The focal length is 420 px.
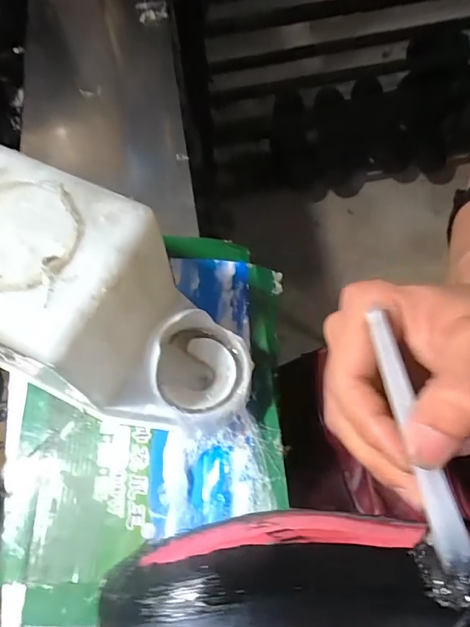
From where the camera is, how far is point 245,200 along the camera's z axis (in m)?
1.420

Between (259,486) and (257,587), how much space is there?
0.162 metres

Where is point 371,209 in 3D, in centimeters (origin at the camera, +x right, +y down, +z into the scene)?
(47.7, -35.6, 152.4)

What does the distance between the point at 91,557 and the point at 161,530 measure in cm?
6.2

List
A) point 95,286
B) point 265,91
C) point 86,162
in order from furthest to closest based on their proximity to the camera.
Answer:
1. point 265,91
2. point 86,162
3. point 95,286

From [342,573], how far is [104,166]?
42.03 inches

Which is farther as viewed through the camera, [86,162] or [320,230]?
[320,230]

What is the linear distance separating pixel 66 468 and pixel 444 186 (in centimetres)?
158.8

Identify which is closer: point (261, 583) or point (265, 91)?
point (261, 583)

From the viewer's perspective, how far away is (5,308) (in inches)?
10.28

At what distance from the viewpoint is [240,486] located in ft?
1.210

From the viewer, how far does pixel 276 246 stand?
1435mm

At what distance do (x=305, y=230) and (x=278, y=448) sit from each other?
1.202 meters

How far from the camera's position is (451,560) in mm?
181

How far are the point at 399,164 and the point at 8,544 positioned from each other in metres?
1.550

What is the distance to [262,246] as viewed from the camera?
1424 millimetres

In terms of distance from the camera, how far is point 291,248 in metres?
1.449

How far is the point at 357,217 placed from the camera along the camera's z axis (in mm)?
1521

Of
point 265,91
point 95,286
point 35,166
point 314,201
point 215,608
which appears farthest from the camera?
point 314,201

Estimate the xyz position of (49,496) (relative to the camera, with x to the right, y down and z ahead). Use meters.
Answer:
(-0.167, 0.166, 0.360)

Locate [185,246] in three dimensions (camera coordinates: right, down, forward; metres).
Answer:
(-0.056, -0.072, 0.474)

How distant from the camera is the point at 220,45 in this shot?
1.274m
